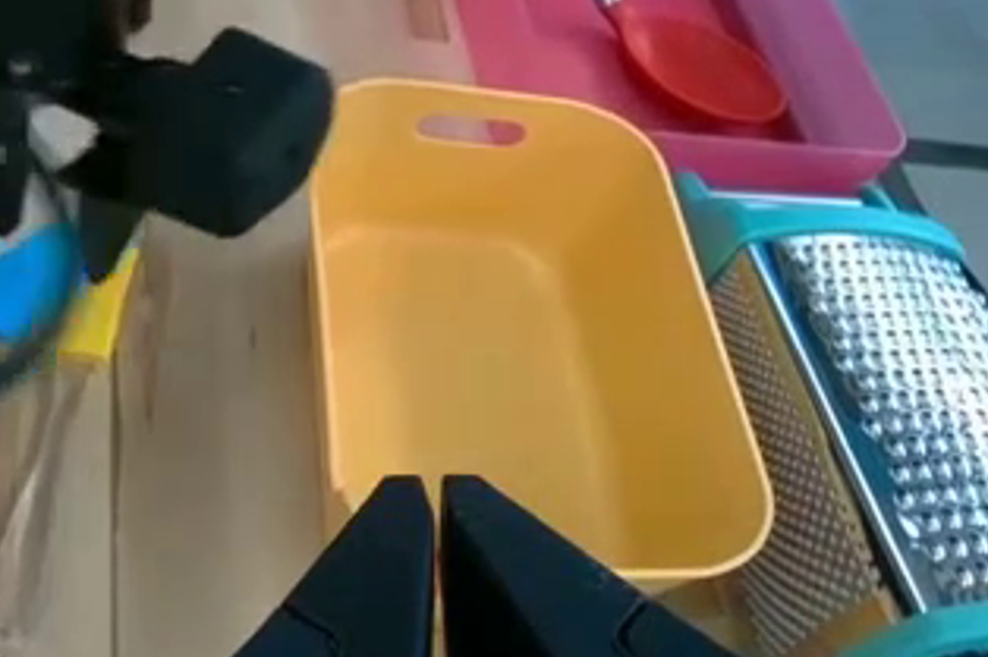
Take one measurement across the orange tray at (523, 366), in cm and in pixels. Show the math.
Real span ≈ 15.6 cm
Edge pixels: (319, 336), (718, 336)
Span in pixels = 718 − 319 = 399 px
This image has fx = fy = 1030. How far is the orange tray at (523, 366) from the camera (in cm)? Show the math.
Depth = focal length × real span ÷ span in pixels = 1030 × 15.6 ÷ 399 = 40.3 cm
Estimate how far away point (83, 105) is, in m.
0.31
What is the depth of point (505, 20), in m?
0.51
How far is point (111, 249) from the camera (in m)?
0.36
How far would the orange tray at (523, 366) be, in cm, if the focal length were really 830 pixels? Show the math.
Depth = focal length × real span ÷ span in pixels = 830 × 15.6 ÷ 399 = 32.5 cm
